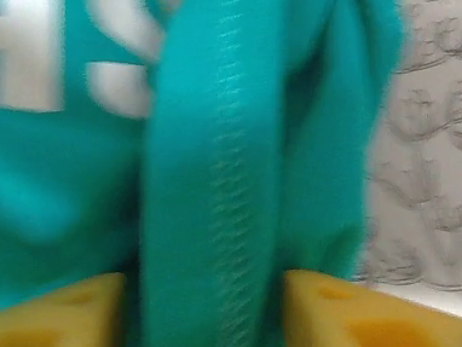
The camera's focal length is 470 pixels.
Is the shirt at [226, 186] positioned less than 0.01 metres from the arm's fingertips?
No
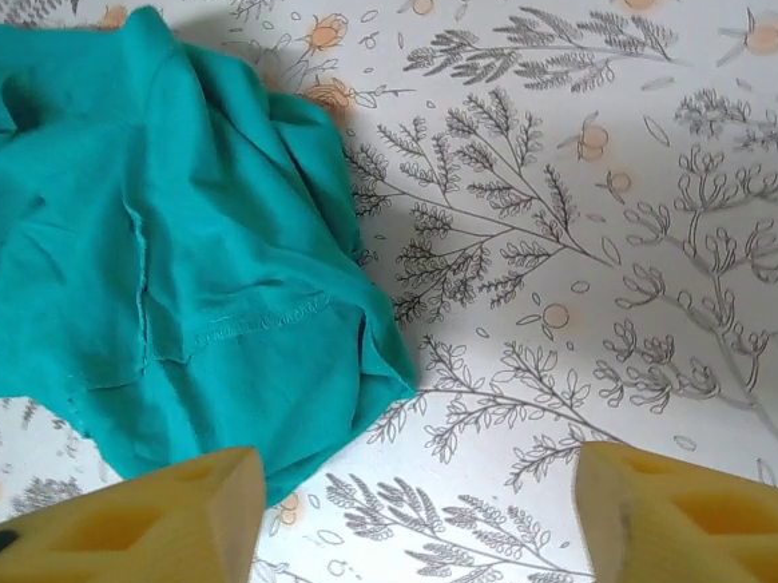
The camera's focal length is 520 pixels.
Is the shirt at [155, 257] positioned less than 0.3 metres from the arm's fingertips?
Yes
